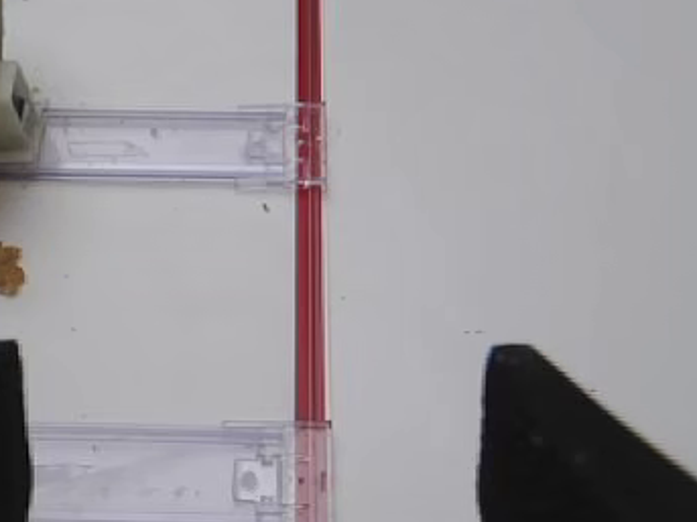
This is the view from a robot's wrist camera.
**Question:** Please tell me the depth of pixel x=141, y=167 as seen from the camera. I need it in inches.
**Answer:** 15.3 inches

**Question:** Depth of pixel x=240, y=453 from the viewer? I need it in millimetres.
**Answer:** 338 millimetres

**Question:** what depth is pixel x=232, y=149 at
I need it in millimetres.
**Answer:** 395 millimetres

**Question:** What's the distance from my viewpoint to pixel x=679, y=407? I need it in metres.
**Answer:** 0.359 metres

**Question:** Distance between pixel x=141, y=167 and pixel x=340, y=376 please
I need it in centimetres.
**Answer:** 11.5 centimetres

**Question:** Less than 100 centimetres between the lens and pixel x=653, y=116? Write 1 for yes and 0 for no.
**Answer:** 1

